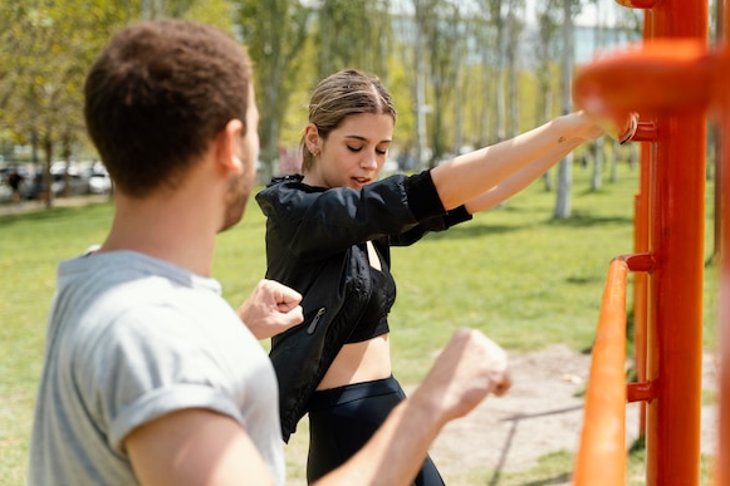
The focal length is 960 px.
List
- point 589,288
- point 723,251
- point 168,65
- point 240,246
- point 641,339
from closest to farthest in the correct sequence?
1. point 723,251
2. point 168,65
3. point 641,339
4. point 589,288
5. point 240,246

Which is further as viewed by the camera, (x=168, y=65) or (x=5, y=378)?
(x=5, y=378)

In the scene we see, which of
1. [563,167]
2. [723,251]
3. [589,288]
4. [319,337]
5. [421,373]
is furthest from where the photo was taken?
[563,167]

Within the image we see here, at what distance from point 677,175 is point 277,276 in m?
1.00

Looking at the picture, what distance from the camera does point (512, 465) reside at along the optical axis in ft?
16.0

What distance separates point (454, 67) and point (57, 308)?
45.6 meters

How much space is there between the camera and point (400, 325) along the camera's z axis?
28.5 ft

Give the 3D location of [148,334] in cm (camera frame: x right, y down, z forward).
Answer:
(-24, 10, 107)

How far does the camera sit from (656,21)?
1.86 m

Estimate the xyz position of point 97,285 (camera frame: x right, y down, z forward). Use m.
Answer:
(-0.32, 0.05, 1.16)

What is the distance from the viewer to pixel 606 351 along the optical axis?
1344 mm

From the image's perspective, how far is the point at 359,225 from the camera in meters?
2.00

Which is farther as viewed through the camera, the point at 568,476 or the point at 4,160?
the point at 4,160

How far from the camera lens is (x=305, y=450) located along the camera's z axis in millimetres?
5246

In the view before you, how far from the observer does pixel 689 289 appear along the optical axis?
1.81m

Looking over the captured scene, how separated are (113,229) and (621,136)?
3.16 ft

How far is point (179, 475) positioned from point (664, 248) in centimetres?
115

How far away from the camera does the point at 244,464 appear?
1060 mm

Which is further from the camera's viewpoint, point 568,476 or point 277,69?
point 277,69

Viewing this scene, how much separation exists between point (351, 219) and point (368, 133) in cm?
48

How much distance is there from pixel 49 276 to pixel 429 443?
1304 cm

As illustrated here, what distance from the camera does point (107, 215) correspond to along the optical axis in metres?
27.9

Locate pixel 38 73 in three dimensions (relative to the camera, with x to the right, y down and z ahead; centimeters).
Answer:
(-842, -437, 2468)
